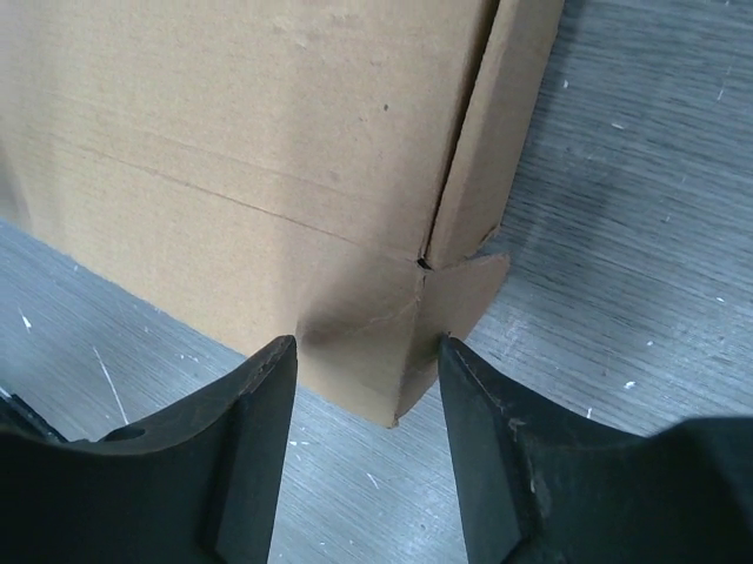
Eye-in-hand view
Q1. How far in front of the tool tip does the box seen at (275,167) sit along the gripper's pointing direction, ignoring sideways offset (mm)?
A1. 30 mm

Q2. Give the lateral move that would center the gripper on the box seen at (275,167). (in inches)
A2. left 1.0 in

